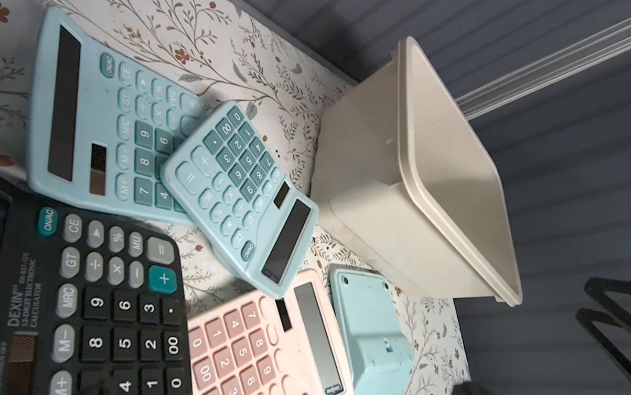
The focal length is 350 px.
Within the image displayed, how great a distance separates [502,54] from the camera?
67.4 cm

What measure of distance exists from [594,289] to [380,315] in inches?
8.04

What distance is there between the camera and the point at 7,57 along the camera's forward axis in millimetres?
214

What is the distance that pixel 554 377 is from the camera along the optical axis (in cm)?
65.0

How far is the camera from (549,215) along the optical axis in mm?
691

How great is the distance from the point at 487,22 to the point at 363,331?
1.607 feet

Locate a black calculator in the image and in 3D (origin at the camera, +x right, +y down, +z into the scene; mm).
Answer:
(35, 305), at (-146, 53, 168)

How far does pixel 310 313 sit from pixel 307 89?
290 millimetres

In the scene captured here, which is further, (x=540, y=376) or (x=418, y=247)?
(x=540, y=376)

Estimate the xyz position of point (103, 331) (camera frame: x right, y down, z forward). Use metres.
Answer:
(-0.123, 0.073, 0.191)

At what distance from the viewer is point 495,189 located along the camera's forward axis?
0.53 m

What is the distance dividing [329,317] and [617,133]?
0.60 m

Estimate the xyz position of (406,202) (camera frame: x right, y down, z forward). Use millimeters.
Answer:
(81, 5, 337)

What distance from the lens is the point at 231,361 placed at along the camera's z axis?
27.0 centimetres

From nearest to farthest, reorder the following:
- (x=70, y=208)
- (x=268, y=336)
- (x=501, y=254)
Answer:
1. (x=70, y=208)
2. (x=268, y=336)
3. (x=501, y=254)

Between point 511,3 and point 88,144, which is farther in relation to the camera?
point 511,3

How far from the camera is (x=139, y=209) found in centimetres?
23.8

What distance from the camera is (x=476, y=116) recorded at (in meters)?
0.80
